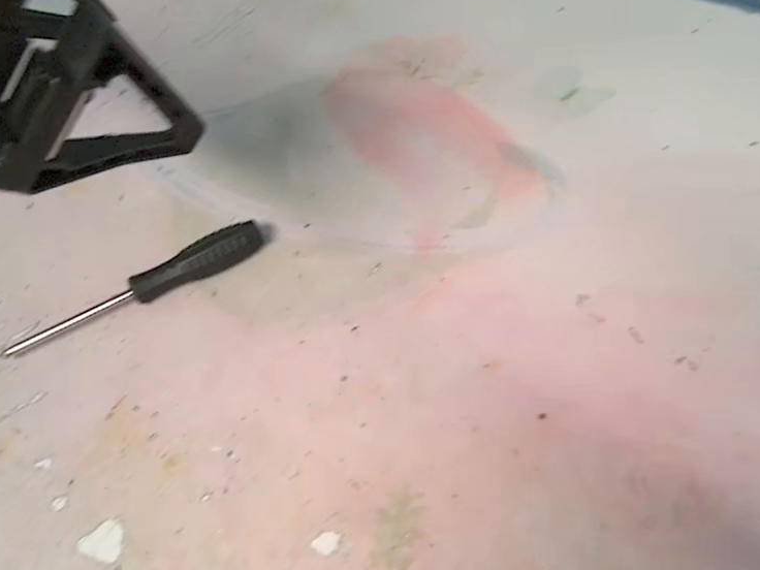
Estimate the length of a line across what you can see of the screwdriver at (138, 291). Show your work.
True span ≈ 15.2 cm
Edges: (8, 356), (264, 229)
Span in pixels = sqrt((264 - 8)^2 + (356 - 229)^2) = 286 px
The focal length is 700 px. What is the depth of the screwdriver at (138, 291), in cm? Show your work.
Distance from the camera = focal length * true span / span in pixels = 700 * 15.2 / 286 = 37.2 cm
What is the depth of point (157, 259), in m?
0.405
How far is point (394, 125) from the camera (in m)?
0.447
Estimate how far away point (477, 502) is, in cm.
29.7
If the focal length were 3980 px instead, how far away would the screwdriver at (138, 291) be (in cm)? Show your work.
Distance from the camera = focal length * true span / span in pixels = 3980 * 15.2 / 286 = 211.5 cm
